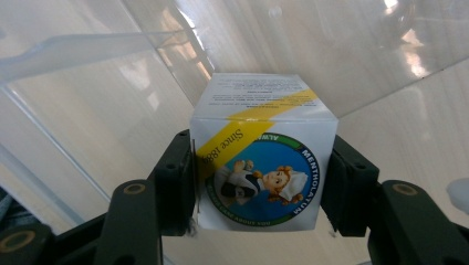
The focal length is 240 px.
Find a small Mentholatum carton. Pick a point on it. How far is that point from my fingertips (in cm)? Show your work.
Where the fingertips would meet: pixel (253, 146), depth ~ 11.2 cm
Small Mentholatum carton: pixel (264, 124), depth ~ 7.5 cm
Ahead = object depth - fingertip depth = 7.5 - 11.2 = -3.7 cm
Right of the fingertips ~ 0.1 cm
Down from the fingertips ~ -0.9 cm
Total distance = sqrt(ahead**2 + right**2 + down**2) = sqrt((-3.7)**2 + 0.1**2 + (-0.9)**2) = 3.8 cm
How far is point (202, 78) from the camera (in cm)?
14.7
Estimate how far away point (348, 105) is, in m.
0.150
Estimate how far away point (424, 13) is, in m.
0.126
